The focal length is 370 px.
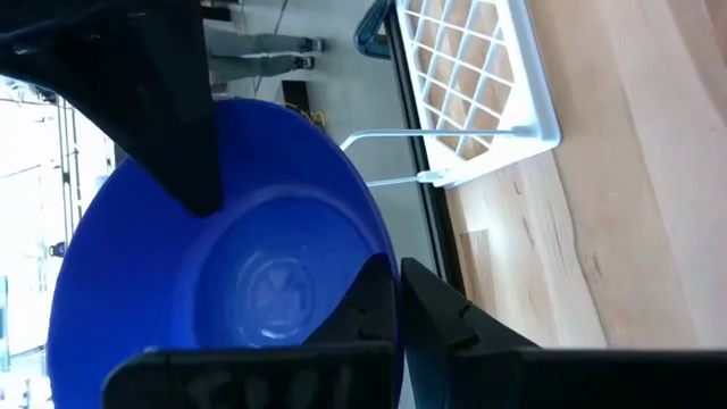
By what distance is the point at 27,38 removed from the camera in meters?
0.085

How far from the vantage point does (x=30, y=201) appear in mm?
3360

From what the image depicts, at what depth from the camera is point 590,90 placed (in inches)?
9.18

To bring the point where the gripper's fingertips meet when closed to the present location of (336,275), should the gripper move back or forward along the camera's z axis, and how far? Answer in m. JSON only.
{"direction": "forward", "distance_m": 0.027}

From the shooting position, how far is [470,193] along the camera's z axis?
34.1cm

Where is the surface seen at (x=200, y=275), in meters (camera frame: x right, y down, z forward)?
(-0.068, 0.027, 0.149)

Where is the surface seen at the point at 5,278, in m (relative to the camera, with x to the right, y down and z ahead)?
(-3.161, 0.619, 3.188)

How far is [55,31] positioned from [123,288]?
8.9cm

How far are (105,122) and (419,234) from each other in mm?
1948

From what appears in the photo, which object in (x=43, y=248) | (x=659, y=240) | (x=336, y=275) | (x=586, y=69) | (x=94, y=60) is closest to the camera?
(x=94, y=60)

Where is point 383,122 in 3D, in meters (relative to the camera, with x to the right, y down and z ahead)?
(0.097, -0.501, 2.150)

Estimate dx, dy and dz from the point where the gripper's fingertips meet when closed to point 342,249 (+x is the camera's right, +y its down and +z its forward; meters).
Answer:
(-0.019, -0.004, 0.026)

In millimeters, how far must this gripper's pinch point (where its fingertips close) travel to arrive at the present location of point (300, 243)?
48

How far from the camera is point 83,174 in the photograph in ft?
11.751

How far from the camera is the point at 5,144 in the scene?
3.333m

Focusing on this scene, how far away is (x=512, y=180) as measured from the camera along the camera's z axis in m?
0.296

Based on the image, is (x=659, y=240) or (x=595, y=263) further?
(x=595, y=263)

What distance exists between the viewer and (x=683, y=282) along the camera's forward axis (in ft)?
0.651

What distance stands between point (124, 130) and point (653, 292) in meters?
0.271

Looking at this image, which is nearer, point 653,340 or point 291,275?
point 291,275

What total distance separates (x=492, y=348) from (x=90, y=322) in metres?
0.138

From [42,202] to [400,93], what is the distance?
428.0 cm

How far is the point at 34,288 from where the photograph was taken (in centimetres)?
326.4

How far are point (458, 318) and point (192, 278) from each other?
0.119 metres

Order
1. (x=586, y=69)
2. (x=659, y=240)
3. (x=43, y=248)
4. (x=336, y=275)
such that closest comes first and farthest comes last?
(x=336, y=275) → (x=659, y=240) → (x=586, y=69) → (x=43, y=248)

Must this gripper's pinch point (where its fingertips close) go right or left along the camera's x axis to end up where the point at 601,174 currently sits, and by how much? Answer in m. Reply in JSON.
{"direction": "right", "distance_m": 0.139}
